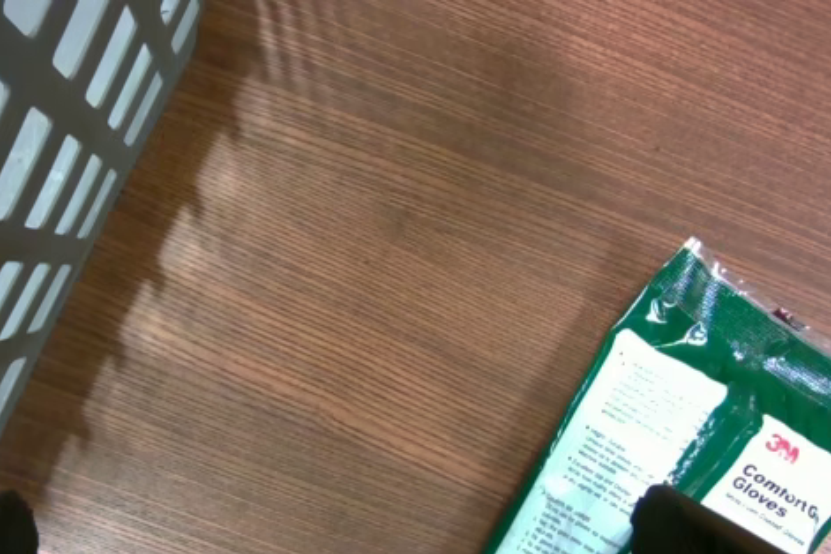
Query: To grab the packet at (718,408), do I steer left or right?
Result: right
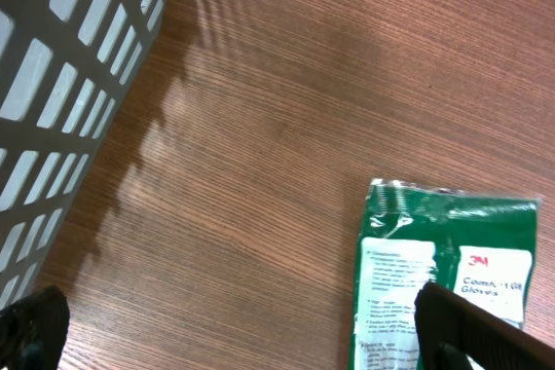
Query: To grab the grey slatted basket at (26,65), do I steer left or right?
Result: left
